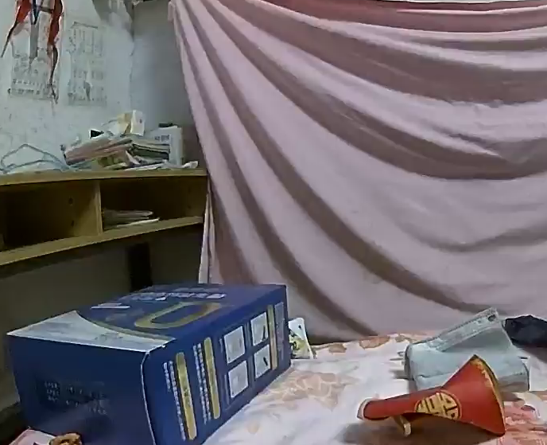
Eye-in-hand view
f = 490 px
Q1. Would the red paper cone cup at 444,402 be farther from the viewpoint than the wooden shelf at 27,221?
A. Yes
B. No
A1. B.

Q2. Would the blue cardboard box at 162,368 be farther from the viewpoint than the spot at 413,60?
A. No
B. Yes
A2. A.

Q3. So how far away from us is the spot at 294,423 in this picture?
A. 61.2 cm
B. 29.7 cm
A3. B.

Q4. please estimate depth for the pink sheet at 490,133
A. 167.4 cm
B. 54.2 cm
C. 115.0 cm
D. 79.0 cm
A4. C.

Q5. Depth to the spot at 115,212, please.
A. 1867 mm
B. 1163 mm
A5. B.

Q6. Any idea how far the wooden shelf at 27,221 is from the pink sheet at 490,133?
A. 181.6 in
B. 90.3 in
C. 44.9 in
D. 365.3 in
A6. C.

